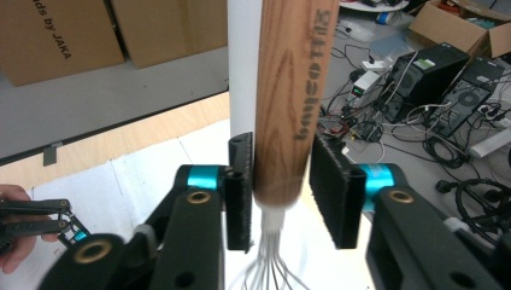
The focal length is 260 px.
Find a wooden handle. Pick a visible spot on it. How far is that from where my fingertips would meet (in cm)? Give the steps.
Where the fingertips would meet: at (275, 160), depth ≈ 11.2 cm
Wooden handle: at (299, 21), depth ≈ 7.3 cm
Ahead = object depth − fingertip depth = 7.3 − 11.2 = -3.9 cm
Right of the fingertips ≈ 0.4 cm
Down from the fingertips ≈ -4.1 cm
Total distance = √(ahead² + right² + down²) = √((-3.9)² + 0.4² + (-4.1)²) = 5.7 cm
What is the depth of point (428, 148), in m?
1.393
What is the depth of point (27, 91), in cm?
152.3
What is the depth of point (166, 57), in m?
1.767
